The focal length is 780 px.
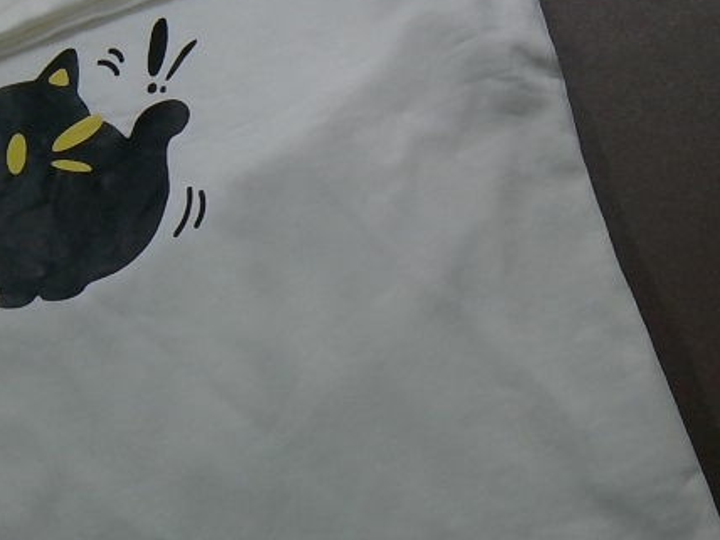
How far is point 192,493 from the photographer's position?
0.977 ft

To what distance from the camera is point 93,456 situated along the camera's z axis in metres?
0.316

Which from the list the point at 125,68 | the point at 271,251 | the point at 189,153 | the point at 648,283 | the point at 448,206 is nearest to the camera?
the point at 648,283

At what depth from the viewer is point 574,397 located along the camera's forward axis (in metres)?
0.255

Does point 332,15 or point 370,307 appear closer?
point 370,307

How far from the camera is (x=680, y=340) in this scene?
0.249 m

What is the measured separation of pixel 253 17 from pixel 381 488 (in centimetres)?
20.2

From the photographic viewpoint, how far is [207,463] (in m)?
0.298

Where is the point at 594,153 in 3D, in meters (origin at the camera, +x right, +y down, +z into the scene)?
(0.083, -0.041, 0.272)

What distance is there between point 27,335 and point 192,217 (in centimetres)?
9.0

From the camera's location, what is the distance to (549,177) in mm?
275

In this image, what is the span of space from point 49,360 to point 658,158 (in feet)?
0.836

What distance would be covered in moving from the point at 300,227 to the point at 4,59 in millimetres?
183

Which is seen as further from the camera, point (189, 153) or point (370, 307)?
point (189, 153)

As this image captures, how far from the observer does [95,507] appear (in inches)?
12.24

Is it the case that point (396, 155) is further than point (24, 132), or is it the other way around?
point (24, 132)

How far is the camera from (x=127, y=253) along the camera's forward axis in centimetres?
33.1

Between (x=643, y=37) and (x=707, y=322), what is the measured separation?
10.4cm

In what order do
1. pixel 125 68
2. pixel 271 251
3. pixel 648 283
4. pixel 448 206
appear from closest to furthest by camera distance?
pixel 648 283
pixel 448 206
pixel 271 251
pixel 125 68

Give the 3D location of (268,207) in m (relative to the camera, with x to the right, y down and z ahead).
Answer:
(-0.036, -0.025, 0.312)

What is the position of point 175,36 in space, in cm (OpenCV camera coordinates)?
(-8.1, -10.3, 34.7)

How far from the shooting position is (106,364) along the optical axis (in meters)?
0.323

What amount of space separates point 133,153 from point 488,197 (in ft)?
0.518
